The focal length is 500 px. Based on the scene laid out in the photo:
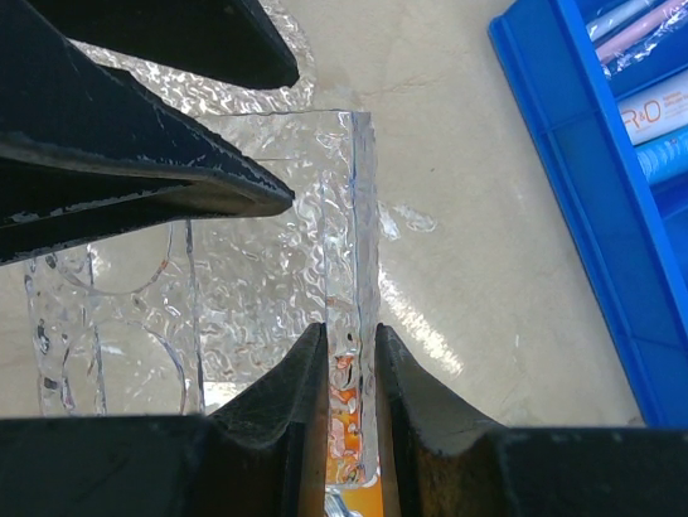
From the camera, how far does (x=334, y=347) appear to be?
0.131 metres

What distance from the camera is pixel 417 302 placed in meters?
0.349

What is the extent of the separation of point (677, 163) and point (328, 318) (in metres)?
0.328

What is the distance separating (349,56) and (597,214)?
199 mm

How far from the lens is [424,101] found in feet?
1.139

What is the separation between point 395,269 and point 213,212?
0.763ft

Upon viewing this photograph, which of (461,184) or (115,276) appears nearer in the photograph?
(115,276)

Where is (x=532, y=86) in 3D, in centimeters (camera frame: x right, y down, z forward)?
(12.9, -11.7, 33.7)

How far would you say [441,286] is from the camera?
352 millimetres

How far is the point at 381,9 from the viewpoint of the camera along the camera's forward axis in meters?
0.341

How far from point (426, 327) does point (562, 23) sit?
0.674 feet

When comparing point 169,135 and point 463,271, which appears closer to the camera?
point 169,135

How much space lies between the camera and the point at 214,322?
0.480 feet

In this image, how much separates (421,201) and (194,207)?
24.7cm

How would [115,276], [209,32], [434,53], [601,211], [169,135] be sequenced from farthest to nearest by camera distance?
[434,53] > [601,211] > [115,276] > [209,32] > [169,135]

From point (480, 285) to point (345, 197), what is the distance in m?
0.248

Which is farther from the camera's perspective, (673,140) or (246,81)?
(673,140)

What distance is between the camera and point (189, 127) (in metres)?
0.092

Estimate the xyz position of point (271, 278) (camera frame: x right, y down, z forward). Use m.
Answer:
(-0.021, 0.006, 0.142)

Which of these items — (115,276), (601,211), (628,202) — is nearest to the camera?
(115,276)

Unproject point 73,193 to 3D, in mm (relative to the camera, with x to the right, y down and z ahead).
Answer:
(-51, -12, 94)

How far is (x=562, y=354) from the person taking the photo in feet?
1.204

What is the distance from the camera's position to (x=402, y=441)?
6.3cm
